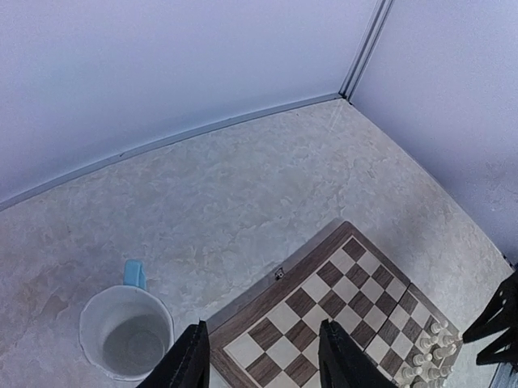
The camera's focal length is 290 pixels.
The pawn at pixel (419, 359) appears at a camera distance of 30 cm.
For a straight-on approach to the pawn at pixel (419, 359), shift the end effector 22 cm right and 25 cm down.
